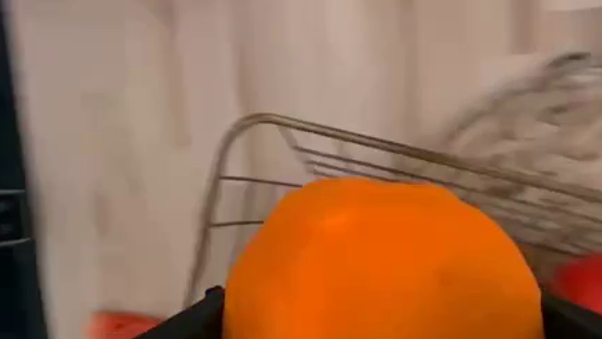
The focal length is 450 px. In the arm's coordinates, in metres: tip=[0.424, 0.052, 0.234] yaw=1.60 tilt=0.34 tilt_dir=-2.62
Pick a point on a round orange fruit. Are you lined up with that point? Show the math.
Round orange fruit: pixel (380, 323)
Spot straight below the gripper: (388, 304)
Error right in the picture ~ 0.001 m
Error up in the picture ~ 0.005 m, after correcting for the viewing angle (in raw pixels, the point is below the landing spot)
Picture right, in the arm's axes = (cos(yaw), sin(yaw)) = (cos(1.60), sin(1.60)) = (-0.029, 1.000)
Picture up, in the arm's axes = (-sin(yaw), cos(yaw)) = (-1.000, -0.029)
Move = error right * picture right + error up * picture up = 0.001 * (-0.029, 1.000) + 0.005 * (-1.000, -0.029) = (-0.005, 0.001) m
Target = tip + move = (0.424, 0.052) + (-0.005, 0.001) = (0.419, 0.053) m
Distance to move = sqrt((-0.005)**2 + 0.001**2) = 0.005 m
Lined up (within 0.02 m)? 0.005 < 0.02, so yes
